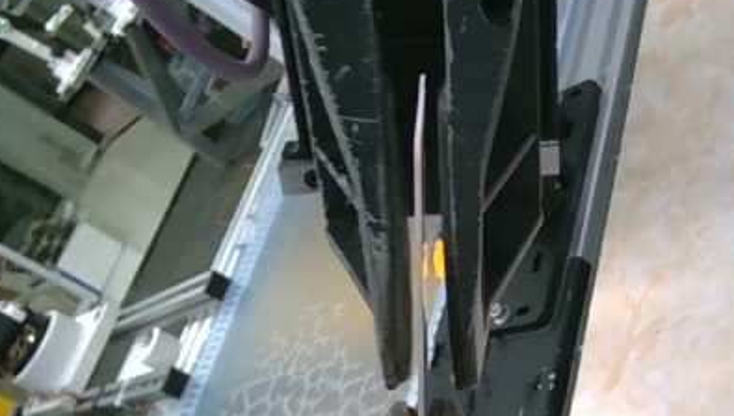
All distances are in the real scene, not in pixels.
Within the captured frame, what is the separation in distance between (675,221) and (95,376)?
838mm

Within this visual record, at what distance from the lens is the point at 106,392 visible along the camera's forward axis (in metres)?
0.97

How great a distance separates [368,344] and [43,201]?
5270mm

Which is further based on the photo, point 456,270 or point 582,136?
point 582,136

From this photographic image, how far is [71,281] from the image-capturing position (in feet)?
14.01

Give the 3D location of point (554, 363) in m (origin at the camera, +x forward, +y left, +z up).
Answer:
(0.457, -0.110, -0.091)

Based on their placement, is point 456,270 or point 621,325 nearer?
point 456,270

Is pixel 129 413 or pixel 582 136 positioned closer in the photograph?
pixel 582 136

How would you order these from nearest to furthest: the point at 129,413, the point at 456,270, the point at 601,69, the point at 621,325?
the point at 456,270
the point at 621,325
the point at 601,69
the point at 129,413

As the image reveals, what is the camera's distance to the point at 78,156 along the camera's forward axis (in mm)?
5522

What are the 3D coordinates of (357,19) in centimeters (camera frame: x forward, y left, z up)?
(17.7, 0.1, 3.9)

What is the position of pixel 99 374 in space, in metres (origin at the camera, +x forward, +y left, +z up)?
(1.061, 0.345, -0.217)

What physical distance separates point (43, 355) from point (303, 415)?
1.826ft

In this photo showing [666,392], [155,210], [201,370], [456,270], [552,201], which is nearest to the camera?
[456,270]

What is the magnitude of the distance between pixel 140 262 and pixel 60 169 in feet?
4.79

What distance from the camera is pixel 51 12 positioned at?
345.7 centimetres

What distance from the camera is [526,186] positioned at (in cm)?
21.3

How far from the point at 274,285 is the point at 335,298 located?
0.452 feet

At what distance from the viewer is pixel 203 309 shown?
92.8cm

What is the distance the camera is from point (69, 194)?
5.42m

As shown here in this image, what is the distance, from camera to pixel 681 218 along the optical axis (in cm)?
44.3

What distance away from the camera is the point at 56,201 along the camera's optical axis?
5.49 m

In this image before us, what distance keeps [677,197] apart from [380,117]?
13.18 inches
